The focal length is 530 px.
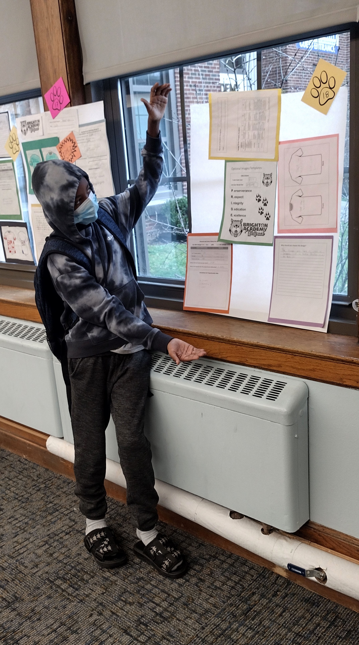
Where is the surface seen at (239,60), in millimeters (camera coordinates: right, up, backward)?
(193, 841, -1714)

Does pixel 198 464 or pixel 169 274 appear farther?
pixel 169 274

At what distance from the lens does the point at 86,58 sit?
6.69 ft

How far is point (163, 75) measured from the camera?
194cm

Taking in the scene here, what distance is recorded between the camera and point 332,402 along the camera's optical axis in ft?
5.04

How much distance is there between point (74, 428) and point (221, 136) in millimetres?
1106

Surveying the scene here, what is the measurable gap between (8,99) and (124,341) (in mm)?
1519

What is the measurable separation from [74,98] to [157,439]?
1.35 metres

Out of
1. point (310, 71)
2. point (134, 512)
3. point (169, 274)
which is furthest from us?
point (169, 274)

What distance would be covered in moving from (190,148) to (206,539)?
140 cm

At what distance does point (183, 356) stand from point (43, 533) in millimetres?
977

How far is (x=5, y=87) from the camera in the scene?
2.37 metres

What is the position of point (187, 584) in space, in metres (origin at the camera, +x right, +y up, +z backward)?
(0.03, -0.85, -1.72)

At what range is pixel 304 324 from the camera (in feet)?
5.44

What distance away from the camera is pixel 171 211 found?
6.81 feet

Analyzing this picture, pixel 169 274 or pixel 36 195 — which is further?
pixel 169 274

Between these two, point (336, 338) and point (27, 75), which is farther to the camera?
point (27, 75)

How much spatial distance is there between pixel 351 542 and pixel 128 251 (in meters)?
1.15

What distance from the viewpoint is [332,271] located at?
62.3 inches

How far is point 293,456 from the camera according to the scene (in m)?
1.54

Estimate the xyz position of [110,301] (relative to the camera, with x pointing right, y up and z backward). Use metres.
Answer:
(-0.20, 0.06, -1.60)

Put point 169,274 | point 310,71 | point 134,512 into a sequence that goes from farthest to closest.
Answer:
1. point 169,274
2. point 134,512
3. point 310,71

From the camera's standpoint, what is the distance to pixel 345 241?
5.28ft
